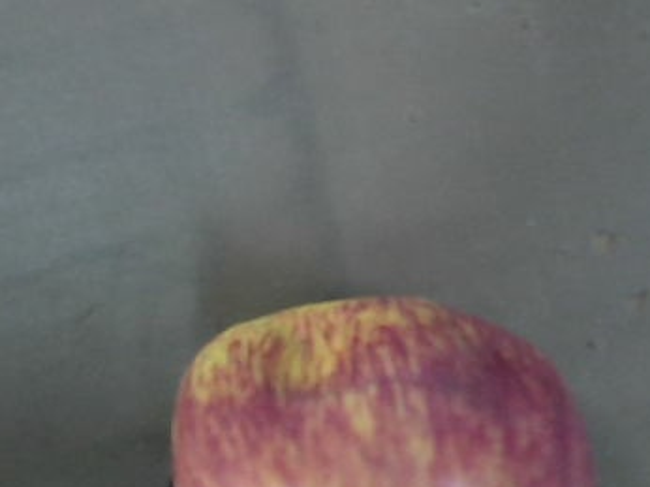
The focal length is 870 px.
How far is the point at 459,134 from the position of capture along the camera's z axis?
15.7cm

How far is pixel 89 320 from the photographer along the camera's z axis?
160 millimetres

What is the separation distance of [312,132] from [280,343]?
0.045 meters

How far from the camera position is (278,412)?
11.7 centimetres

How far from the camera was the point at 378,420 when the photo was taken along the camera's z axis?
0.114 metres

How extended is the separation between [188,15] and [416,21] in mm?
40

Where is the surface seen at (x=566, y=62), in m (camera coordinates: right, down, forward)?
(0.043, -0.032, 0.156)

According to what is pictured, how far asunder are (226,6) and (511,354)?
0.076m

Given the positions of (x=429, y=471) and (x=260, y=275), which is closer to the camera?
(x=429, y=471)

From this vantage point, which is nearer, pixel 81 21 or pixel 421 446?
pixel 421 446

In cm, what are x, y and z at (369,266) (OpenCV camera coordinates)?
(0.8, 0.4, 16.1)

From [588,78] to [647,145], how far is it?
0.016 metres

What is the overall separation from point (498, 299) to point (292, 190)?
43mm

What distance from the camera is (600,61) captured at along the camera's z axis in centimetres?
15.6

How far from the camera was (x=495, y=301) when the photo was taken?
16.3cm

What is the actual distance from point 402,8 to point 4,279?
0.087 metres

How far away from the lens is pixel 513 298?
163 millimetres

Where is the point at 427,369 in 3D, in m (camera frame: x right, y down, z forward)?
(0.014, 0.017, 0.119)

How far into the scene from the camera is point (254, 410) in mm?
119

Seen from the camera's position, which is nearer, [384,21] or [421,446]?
[421,446]

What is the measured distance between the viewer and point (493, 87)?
0.156m
